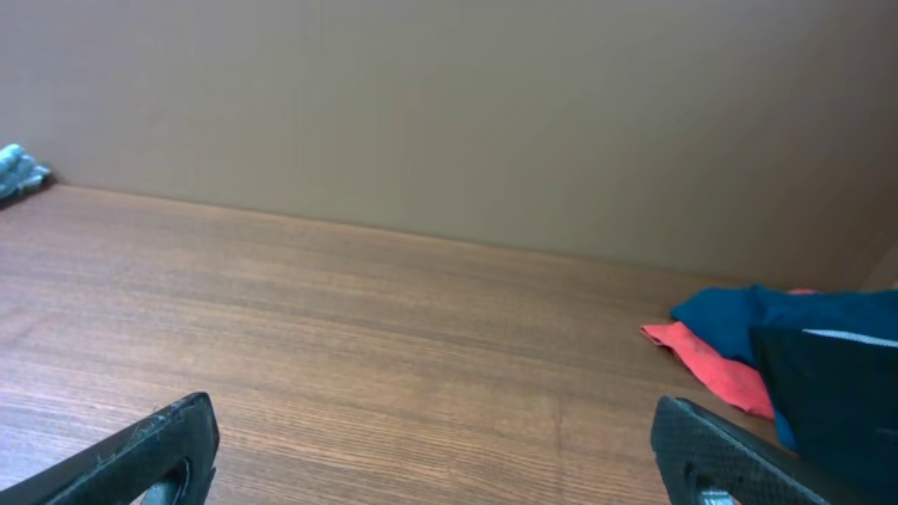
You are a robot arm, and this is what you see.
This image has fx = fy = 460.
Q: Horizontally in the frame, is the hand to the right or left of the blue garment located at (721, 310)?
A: Left
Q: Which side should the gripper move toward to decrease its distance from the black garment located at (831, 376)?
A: Right
